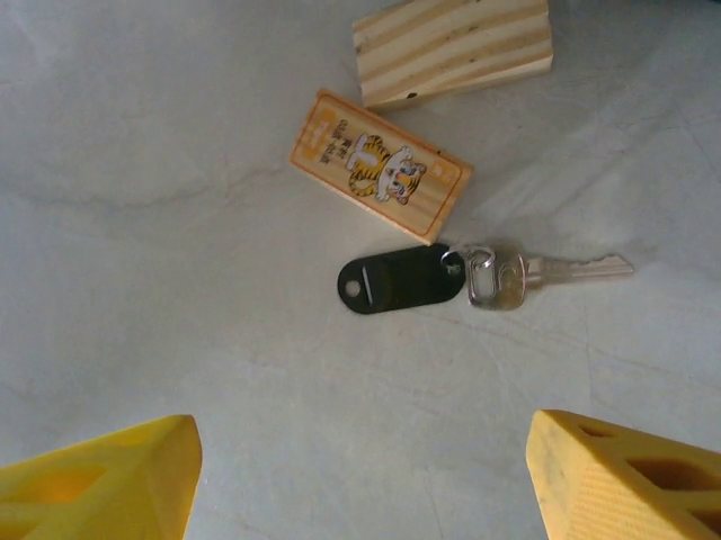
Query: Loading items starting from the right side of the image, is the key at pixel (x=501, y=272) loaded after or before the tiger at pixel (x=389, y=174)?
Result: Before.
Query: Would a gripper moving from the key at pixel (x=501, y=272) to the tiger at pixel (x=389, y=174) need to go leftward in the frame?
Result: Yes.
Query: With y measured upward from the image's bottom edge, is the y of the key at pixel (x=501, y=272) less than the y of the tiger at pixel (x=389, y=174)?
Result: Yes.
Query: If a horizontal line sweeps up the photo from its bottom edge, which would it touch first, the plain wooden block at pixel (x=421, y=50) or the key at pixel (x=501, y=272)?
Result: The key.
